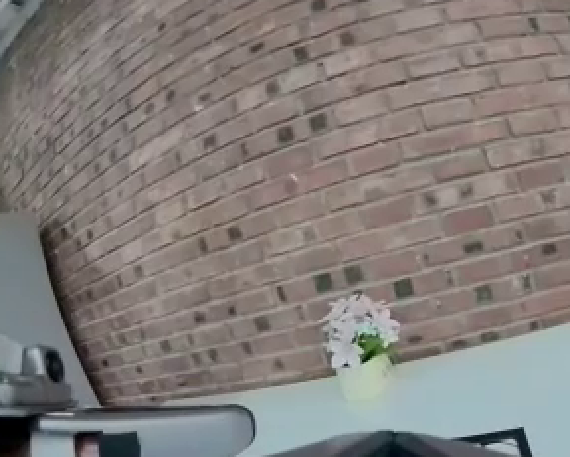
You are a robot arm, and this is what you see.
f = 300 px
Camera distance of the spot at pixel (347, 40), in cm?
64.2 centimetres
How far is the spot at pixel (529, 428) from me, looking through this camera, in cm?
24.1 centimetres
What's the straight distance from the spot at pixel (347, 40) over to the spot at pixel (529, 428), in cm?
81.9 centimetres
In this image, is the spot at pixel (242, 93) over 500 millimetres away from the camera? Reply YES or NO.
YES
